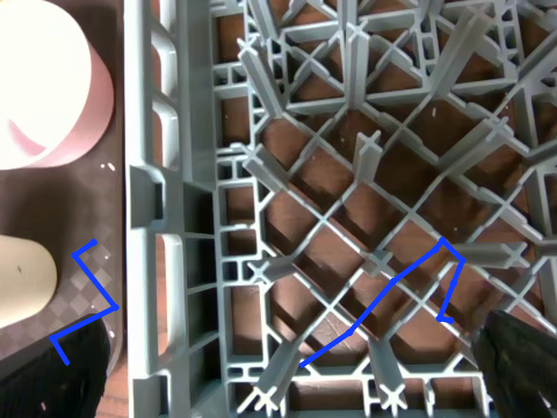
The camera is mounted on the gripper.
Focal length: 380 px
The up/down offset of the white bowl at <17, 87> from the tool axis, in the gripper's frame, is 3.5 cm up.
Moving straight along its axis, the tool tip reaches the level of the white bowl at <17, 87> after 23.5 cm.
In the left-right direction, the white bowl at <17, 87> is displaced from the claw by 21.5 cm left.
